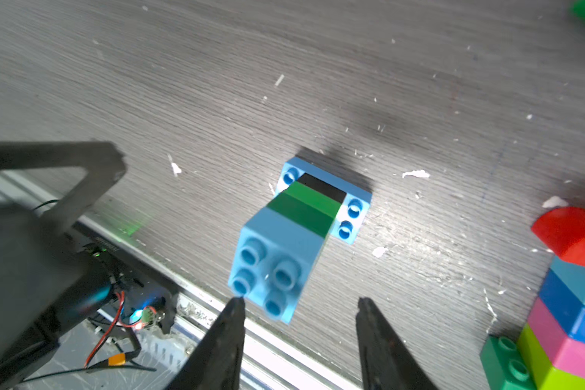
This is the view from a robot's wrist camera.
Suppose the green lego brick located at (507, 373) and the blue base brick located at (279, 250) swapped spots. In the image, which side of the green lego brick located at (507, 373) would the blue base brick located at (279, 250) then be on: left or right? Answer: Right.
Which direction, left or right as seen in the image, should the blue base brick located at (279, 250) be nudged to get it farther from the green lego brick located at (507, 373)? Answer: Left.
